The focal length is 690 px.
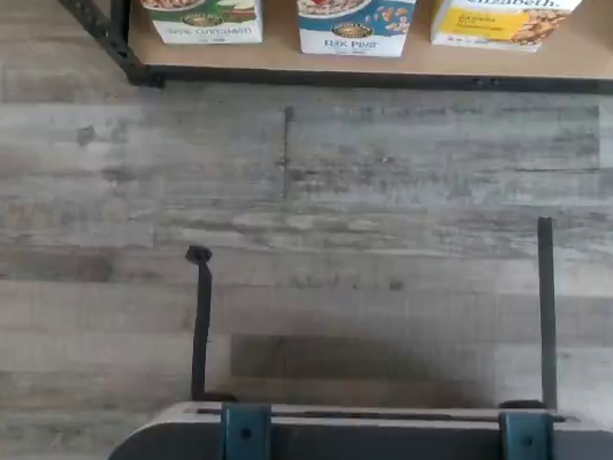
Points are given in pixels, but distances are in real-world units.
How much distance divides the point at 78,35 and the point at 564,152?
689 millimetres

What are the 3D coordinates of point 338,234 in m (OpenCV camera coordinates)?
(0.044, 0.005, 0.940)

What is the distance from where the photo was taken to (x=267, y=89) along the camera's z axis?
0.961 metres

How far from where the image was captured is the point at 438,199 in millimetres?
940

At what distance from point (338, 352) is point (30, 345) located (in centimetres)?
42.2

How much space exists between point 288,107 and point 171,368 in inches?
15.39

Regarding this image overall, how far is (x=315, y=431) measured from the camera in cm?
60.1

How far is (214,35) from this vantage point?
33.38 inches

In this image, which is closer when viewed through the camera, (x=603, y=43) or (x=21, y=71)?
(x=603, y=43)

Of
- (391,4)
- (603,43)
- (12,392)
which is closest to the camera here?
(391,4)

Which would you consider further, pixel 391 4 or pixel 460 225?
pixel 460 225

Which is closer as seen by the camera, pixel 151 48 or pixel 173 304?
pixel 151 48

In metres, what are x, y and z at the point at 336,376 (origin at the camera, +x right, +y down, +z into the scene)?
(0.040, 0.197, 0.929)

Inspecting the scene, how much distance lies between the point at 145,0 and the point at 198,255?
1.126 feet

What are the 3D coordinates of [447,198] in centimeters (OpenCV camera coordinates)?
(19.1, -4.3, 93.9)

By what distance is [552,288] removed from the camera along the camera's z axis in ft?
3.041

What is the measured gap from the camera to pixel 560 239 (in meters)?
0.932

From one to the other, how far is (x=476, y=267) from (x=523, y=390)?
0.171 metres

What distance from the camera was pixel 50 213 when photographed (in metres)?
0.960

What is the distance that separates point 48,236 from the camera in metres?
0.958

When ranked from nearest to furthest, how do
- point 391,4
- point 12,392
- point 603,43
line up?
point 391,4
point 603,43
point 12,392

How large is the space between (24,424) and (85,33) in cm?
54.6

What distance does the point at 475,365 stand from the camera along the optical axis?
3.027 feet
